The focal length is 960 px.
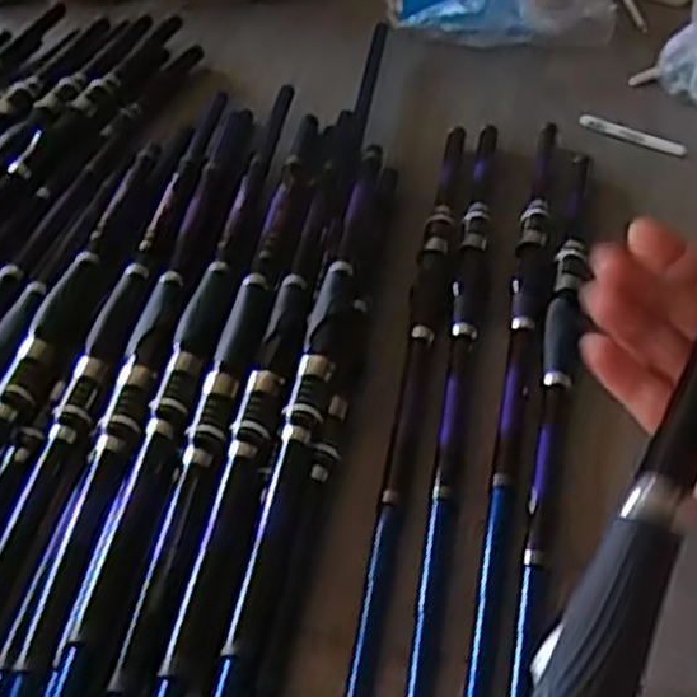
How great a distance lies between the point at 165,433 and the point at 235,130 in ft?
1.393

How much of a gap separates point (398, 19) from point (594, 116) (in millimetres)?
342

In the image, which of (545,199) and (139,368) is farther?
(545,199)

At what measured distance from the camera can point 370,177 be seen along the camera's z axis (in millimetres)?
877

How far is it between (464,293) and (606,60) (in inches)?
21.03

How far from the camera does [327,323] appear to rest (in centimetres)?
72.9

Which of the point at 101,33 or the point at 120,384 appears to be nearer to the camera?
the point at 120,384

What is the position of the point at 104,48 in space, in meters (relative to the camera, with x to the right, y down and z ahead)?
(-0.298, -0.368, 1.181)

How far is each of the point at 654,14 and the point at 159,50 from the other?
0.714 meters

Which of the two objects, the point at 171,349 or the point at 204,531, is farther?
the point at 171,349

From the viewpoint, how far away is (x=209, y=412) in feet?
2.172

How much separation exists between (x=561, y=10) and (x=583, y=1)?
0.095 feet

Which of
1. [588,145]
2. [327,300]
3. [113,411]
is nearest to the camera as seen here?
[113,411]

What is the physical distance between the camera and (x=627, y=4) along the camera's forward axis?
1303 mm

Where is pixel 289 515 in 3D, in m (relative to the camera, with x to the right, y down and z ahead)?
(-0.037, 0.107, 0.622)

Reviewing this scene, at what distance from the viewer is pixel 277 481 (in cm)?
63.0

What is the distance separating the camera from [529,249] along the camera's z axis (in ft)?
2.814

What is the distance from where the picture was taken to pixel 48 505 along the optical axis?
2.118 feet

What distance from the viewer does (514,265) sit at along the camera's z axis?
845 millimetres

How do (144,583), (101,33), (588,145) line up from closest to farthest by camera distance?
(144,583)
(588,145)
(101,33)

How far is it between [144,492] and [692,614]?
0.348 metres

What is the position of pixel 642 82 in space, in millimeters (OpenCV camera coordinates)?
(359, -325, 1139)

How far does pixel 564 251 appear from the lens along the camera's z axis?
0.845m
